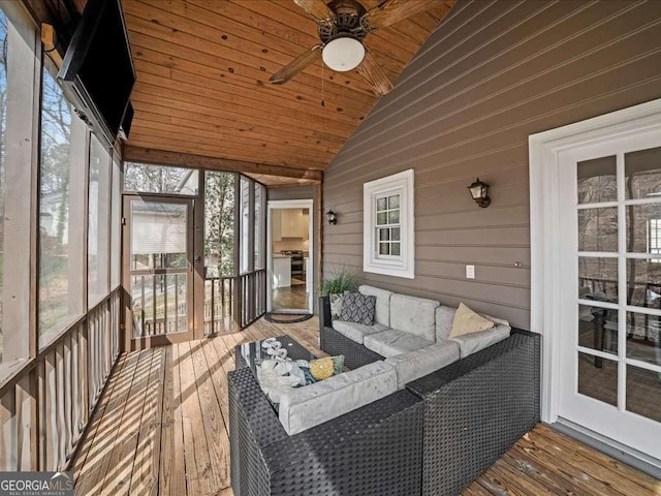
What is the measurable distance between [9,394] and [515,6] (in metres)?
4.20

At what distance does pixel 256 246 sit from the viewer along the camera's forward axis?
5.50 m

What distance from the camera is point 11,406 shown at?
1.30 m

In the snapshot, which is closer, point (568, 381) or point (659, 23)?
point (659, 23)

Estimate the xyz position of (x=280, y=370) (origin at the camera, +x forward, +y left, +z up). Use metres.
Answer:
(1.76, 0.31, -0.75)

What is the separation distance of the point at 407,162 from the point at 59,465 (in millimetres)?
4096

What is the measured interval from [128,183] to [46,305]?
2.63m

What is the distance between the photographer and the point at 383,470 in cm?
126

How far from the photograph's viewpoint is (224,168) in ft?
14.6

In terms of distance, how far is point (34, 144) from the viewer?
142 centimetres

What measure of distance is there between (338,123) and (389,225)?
1783mm

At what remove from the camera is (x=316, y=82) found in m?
3.47

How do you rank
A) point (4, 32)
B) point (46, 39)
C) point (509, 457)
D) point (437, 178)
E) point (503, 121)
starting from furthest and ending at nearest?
point (437, 178)
point (503, 121)
point (509, 457)
point (46, 39)
point (4, 32)

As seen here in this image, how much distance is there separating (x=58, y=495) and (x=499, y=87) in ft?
13.7

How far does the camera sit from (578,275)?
2.22m

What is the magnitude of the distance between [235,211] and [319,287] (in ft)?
6.83

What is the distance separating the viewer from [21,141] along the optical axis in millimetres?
1344

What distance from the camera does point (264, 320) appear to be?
529 centimetres

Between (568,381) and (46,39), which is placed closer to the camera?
(46,39)

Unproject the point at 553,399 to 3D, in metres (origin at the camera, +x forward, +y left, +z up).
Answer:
(2.31, -1.79, -1.22)

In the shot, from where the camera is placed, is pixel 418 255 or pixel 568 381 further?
pixel 418 255

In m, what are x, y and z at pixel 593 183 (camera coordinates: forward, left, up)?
(2.12, -1.95, 0.48)

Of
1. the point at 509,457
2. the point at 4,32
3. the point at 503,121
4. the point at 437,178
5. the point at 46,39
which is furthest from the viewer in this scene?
the point at 437,178
